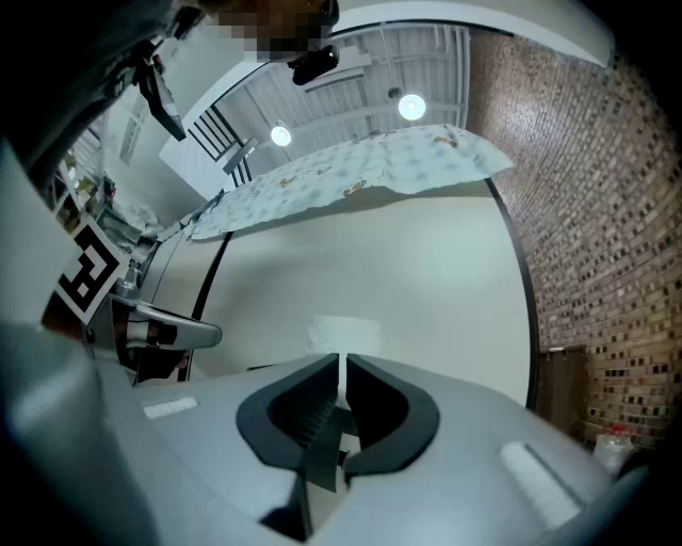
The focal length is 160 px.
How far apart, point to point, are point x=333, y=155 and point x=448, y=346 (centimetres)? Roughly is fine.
69 cm.
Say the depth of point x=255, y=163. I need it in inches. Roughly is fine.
128 in.
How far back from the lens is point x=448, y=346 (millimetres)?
194 mm.
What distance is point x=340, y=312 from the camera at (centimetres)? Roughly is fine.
28 cm.
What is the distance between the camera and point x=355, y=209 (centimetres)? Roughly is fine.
37 cm.
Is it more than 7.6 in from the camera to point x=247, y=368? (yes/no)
Yes.
